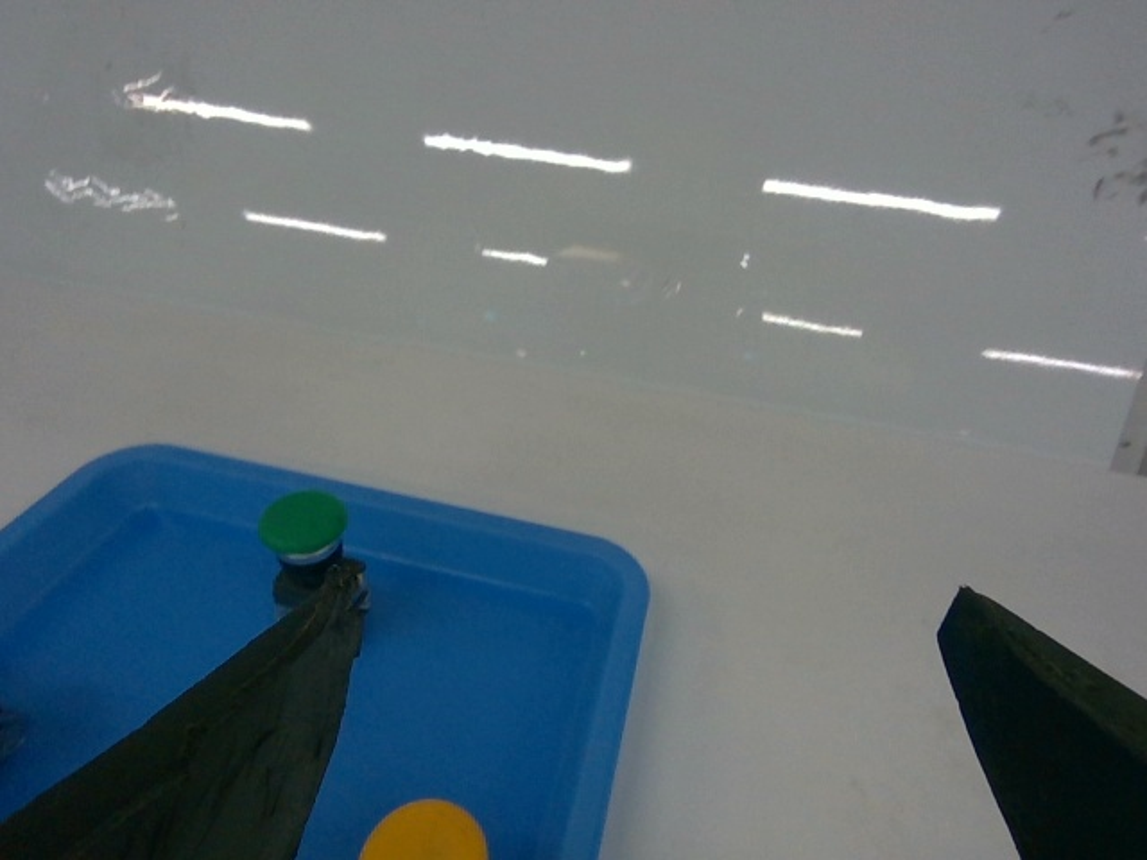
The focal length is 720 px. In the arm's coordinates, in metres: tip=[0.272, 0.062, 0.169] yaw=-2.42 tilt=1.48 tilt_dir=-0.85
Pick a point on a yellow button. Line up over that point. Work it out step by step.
Yellow button: at (425, 832)
Where the gripper would land: below the image
Error right in the image ≈ -0.053 m
Error up in the image ≈ 0.043 m
Image right, in the arm's axes = (cos(yaw), sin(yaw)) = (cos(-2.42), sin(-2.42)) = (-0.751, -0.661)
Image up, in the arm's axes = (-sin(yaw), cos(yaw)) = (0.661, -0.751)
Move = error right * image right + error up * image up = -0.053 * (-0.751, -0.661) + 0.043 * (0.661, -0.751) = (0.068, 0.003) m
Goal = tip + move = (0.272, 0.062) + (0.068, 0.003) = (0.340, 0.065) m
Length of the move = sqrt(0.068^2 + 0.003^2) = 0.068 m
Already lined up (within 0.02 m)? 0.068 >= 0.02, so no
